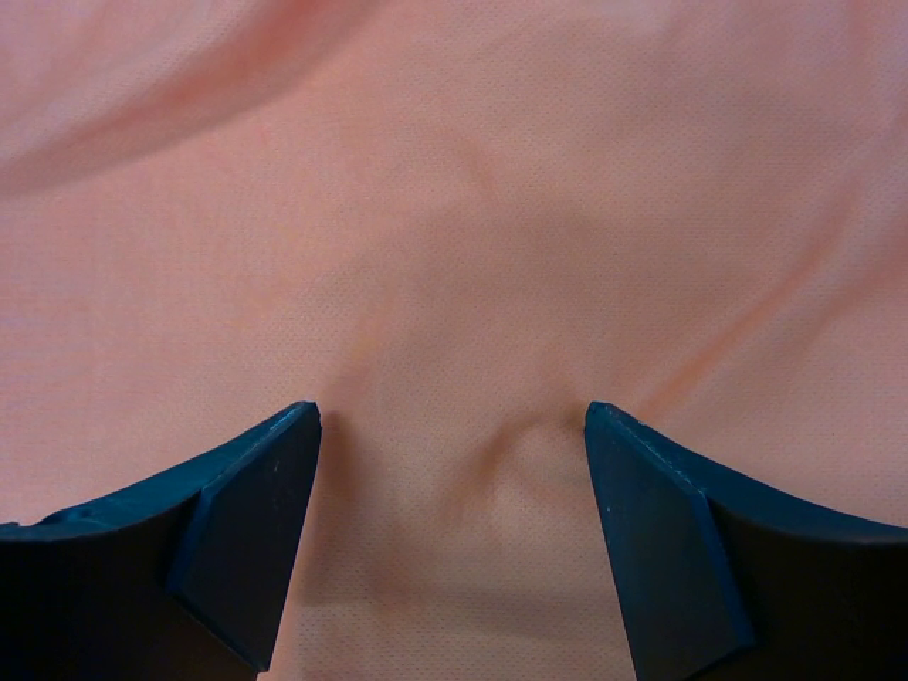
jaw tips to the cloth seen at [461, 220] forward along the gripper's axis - 5 cm
